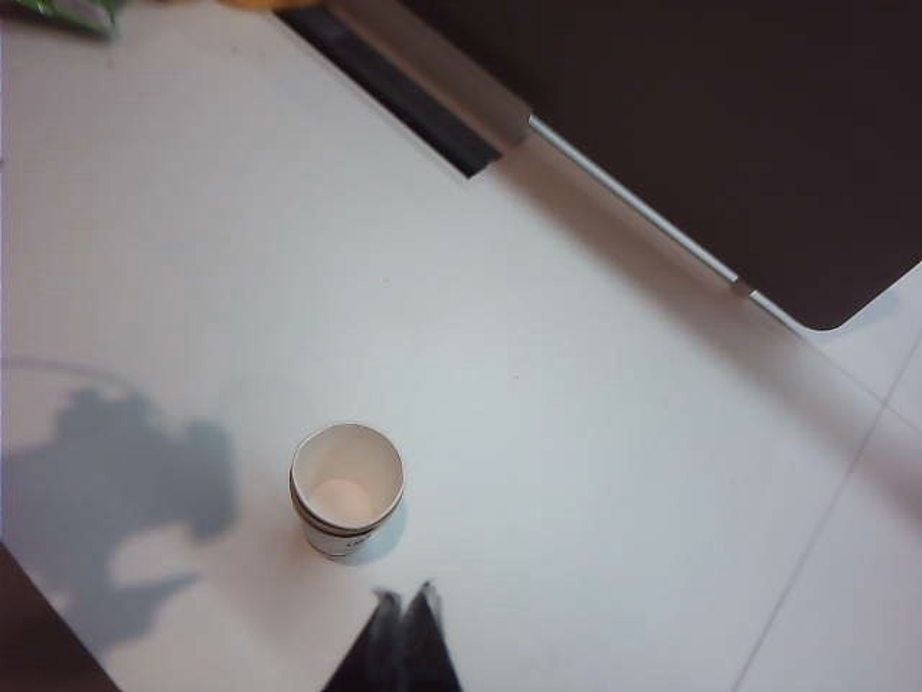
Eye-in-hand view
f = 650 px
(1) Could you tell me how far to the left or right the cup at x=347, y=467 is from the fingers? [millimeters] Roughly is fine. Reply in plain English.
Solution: The side-to-side move that centers the gripper on the cup at x=347, y=467 is 91 millimetres left.
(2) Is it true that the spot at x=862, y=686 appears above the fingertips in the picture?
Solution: No.
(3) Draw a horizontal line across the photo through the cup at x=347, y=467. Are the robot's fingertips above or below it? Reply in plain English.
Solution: The robot's fingertips appear below the cup at x=347, y=467 in the photo.
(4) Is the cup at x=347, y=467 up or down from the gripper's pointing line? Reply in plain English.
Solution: In gripper coordinates, pointing straight at the cup at x=347, y=467 requires the gripper to move down.
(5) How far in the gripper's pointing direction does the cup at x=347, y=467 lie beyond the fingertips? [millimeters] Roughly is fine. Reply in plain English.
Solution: To be level with the cup at x=347, y=467, the gripper must still advance 317 millimetres.
